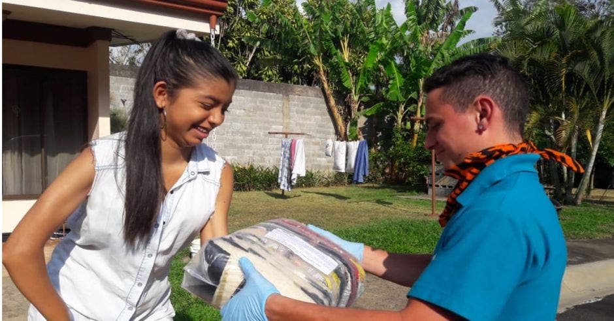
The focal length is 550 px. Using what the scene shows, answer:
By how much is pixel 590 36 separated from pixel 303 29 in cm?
806

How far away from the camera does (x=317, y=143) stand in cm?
1777

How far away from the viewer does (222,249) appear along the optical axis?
1.75 metres

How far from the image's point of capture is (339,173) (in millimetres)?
18219

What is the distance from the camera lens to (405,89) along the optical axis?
17.3 meters

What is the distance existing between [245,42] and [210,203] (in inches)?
650

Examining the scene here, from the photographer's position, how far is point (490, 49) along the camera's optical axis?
14508mm

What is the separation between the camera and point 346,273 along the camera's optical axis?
71.6 inches

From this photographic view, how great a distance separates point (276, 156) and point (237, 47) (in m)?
5.13

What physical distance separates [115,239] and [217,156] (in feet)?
1.78

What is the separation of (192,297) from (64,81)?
11.7 ft

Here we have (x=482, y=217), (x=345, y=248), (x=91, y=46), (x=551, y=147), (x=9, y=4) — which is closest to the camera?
(x=482, y=217)

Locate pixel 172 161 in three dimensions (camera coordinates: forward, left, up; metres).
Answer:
(2.05, 0.50, 0.00)

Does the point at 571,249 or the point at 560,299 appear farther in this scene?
the point at 571,249

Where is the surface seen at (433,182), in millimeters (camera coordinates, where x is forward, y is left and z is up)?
(10711, -2467, -427)

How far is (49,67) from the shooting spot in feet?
22.5

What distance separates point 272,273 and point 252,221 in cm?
822

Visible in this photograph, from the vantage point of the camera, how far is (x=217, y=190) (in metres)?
2.13

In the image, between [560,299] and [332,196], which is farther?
[332,196]

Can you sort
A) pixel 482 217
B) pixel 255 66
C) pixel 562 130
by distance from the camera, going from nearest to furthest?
pixel 482 217
pixel 562 130
pixel 255 66

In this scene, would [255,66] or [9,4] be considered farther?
[255,66]

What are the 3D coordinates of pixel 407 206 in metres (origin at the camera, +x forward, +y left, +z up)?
(12.78, -2.35, -1.07)

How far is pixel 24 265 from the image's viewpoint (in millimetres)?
1706
